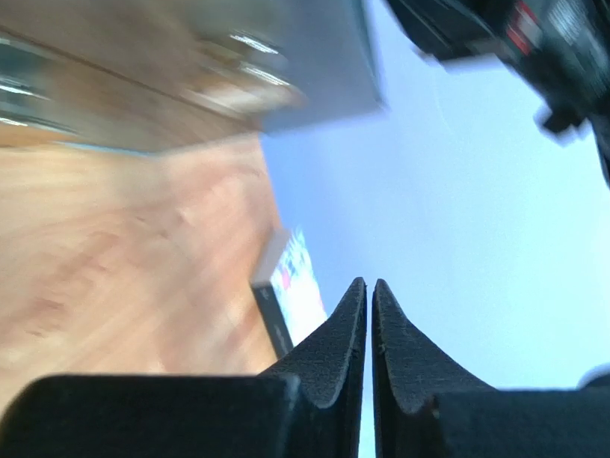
Input: Work out how far pixel (407, 182) is from the camera's viewpoint. [cm]
Output: Around 64.3 cm
Input: Taking depth into account, what's the distance between pixel (486, 59) and pixel (311, 375), in cm?
Output: Around 22.2 cm
Input: In this image, which is closer: pixel (314, 197) or pixel (414, 9)?
Output: Pixel (414, 9)
Input: How far off is pixel (486, 59) from whoever took this picture, in cm?
Output: Around 24.5 cm
Input: Tell me how far into the scene pixel (335, 142) sits, measured from the camera. [cm]
Output: Around 64.0 cm
Input: Distance from camera to pixel (289, 278) minus distance to pixel (311, 375): what is it, in cm?
Output: Around 44.7 cm
Input: What is the distance between pixel (314, 197) and pixel (407, 182), measured point to point, in cm?
Output: Around 12.8 cm
